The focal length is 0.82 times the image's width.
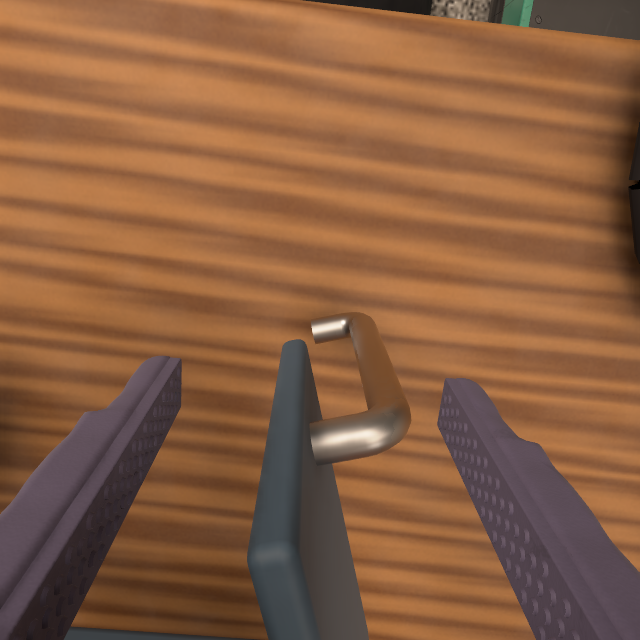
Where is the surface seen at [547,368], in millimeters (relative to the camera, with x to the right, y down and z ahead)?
(154, 33, 359)

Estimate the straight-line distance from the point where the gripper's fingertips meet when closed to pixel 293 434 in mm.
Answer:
14

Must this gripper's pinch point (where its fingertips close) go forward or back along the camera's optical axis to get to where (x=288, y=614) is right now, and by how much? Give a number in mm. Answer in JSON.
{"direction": "back", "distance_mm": 50}

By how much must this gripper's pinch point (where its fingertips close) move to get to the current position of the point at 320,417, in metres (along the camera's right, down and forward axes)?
(0.003, 0.024, 0.085)

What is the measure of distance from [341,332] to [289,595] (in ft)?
0.700

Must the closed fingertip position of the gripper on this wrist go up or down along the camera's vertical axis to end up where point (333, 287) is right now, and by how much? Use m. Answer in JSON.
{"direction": "up", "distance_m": 0.043}

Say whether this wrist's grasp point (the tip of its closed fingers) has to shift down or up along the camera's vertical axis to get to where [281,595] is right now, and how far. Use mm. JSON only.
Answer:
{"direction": "down", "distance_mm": 37}

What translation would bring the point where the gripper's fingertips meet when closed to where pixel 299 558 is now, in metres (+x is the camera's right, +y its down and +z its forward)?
(-0.002, 0.029, -0.051)

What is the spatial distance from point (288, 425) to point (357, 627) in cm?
12.2

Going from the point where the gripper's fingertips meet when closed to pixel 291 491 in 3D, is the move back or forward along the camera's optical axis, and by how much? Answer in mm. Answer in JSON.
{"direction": "back", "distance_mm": 33}

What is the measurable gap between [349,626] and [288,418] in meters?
0.087

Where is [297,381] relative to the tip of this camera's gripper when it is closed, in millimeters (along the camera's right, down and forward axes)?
(-6, 1, 36)

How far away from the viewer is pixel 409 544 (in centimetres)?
39.6

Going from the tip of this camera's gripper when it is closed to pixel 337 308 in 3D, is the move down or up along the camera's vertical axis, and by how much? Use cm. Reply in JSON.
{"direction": "up", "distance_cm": 3.0}

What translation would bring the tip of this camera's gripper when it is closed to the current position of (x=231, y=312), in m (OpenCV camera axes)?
(-0.055, -0.027, 0.179)

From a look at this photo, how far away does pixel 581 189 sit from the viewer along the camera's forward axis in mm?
327

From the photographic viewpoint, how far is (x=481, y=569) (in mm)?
403

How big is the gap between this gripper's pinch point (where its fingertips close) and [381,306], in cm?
18.7

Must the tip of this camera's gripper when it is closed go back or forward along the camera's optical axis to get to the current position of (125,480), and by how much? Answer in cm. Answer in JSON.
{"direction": "back", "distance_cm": 5.5}

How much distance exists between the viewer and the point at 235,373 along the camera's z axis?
357mm
